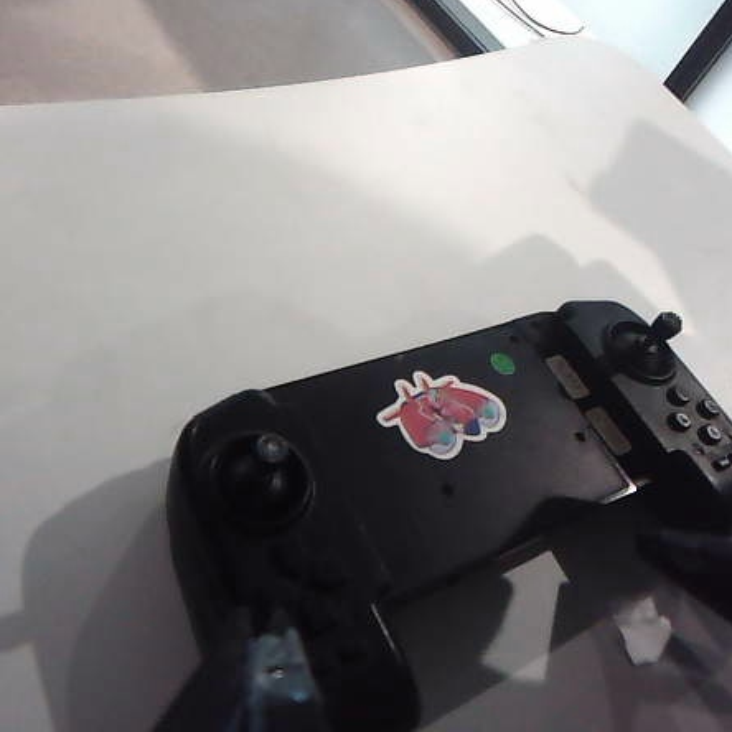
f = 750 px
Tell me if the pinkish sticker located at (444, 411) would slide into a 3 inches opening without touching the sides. yes
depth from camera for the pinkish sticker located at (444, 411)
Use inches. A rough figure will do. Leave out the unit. 11
